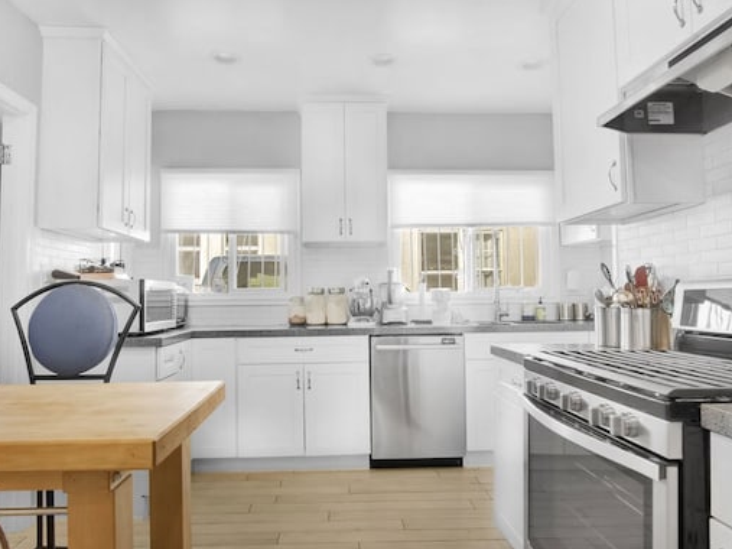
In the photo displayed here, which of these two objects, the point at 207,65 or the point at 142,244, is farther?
the point at 142,244

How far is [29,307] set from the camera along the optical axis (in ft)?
9.39

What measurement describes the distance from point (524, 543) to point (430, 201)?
9.43ft

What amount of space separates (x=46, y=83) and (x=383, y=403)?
2.72 m

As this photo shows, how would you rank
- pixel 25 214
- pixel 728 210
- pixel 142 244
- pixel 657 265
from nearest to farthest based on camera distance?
pixel 728 210, pixel 657 265, pixel 25 214, pixel 142 244

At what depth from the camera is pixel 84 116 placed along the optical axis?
3035 mm

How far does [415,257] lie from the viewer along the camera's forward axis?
445 cm

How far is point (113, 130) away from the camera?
3228mm

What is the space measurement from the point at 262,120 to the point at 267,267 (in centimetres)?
117

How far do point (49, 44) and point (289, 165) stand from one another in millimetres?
1811

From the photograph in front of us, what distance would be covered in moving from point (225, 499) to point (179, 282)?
181 cm

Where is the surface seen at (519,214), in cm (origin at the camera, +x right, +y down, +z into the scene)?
(123, -48, 446)

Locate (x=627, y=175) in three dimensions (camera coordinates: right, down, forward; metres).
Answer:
(0.96, -0.36, 2.06)

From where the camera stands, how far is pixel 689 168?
79.5 inches

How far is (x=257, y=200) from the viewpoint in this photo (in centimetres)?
431

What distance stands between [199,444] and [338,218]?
1.81 m

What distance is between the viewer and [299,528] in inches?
104

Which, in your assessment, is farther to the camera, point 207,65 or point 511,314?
point 511,314

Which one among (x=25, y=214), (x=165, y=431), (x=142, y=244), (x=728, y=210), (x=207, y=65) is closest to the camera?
(x=165, y=431)

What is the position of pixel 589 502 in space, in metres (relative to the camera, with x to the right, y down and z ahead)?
(0.60, 0.62, 1.50)

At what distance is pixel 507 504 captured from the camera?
7.64ft

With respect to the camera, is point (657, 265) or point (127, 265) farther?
point (127, 265)

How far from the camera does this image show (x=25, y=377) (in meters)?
2.88
